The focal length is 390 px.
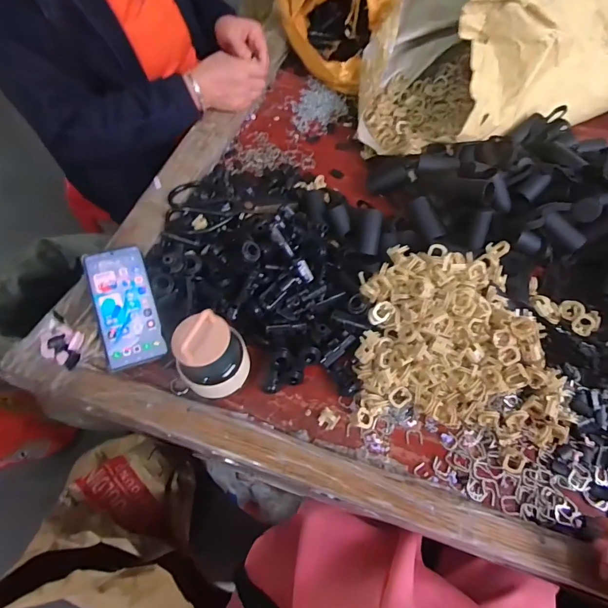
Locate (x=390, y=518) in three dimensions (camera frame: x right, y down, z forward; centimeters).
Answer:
(9.1, 22.5, 41.0)

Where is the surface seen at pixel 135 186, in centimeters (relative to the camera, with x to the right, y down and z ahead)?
(-29.7, -20.7, 68.9)

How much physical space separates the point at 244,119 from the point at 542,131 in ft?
1.637

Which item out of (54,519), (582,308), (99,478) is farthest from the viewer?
(99,478)

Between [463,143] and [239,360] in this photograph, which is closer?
[239,360]

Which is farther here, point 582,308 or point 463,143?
point 463,143

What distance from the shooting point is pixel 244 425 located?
456mm

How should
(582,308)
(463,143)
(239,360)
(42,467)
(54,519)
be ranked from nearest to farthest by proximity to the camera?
1. (239,360)
2. (582,308)
3. (463,143)
4. (54,519)
5. (42,467)

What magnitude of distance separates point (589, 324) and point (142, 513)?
2.986ft

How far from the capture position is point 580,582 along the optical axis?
1.249ft

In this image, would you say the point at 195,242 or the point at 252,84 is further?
the point at 252,84

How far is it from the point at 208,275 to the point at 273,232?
10.2cm

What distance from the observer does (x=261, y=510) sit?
101.7 cm

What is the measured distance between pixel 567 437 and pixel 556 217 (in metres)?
0.269

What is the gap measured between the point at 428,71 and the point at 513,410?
2.020 feet

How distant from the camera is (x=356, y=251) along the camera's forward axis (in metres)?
0.511

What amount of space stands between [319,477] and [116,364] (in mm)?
288

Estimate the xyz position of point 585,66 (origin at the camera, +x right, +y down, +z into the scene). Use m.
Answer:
(0.471, -0.397, 0.651)

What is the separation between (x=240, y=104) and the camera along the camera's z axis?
27.03 inches

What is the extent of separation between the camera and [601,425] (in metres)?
0.452

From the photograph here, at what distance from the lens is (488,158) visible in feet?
1.906

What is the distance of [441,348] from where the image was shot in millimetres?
456

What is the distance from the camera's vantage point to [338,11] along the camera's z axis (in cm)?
81.2
